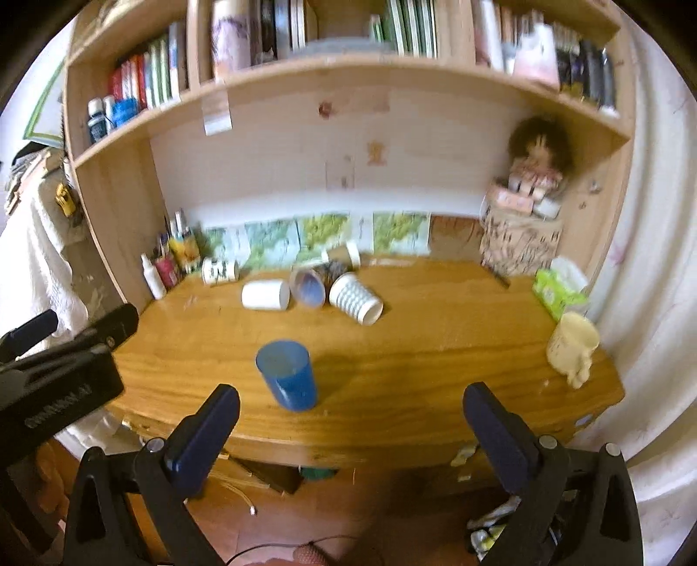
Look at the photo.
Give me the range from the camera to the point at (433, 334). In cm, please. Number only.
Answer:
47.1
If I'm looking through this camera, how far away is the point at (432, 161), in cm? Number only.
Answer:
57.0
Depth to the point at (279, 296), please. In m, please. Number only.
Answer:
0.506
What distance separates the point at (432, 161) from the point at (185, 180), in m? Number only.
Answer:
0.668
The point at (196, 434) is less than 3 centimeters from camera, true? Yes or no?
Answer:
no
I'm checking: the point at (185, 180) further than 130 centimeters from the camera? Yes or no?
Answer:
no
